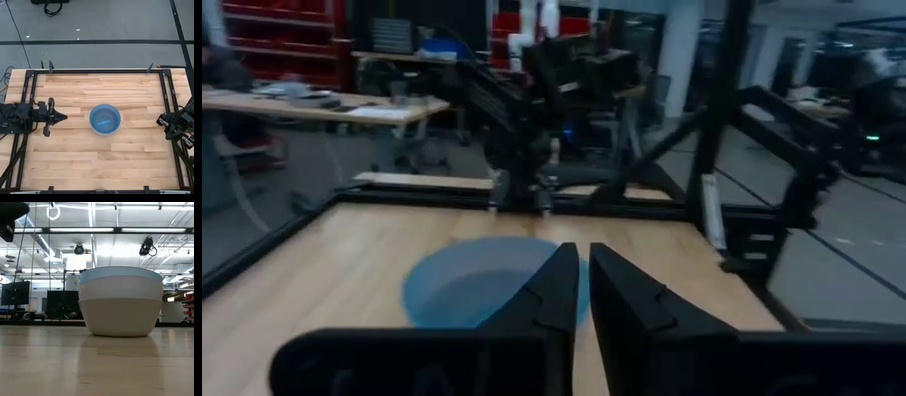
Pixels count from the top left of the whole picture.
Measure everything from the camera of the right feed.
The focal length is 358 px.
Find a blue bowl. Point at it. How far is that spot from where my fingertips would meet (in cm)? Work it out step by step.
Where the fingertips would meet: pixel (589, 263), depth ~ 11.0 cm
Blue bowl: pixel (477, 288), depth ~ 38.5 cm
Forward = object depth - fingertip depth = 38.5 - 11.0 = 27.5 cm
Right of the fingertips ~ -9.6 cm
Down from the fingertips ~ 7.5 cm
Straight-line distance = sqrt(forward**2 + right**2 + down**2) = sqrt(27.5**2 + (-9.6)**2 + 7.5**2) = 30.1 cm
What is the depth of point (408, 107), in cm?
208.7
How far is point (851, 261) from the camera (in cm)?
232.4
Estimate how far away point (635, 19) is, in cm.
439.0
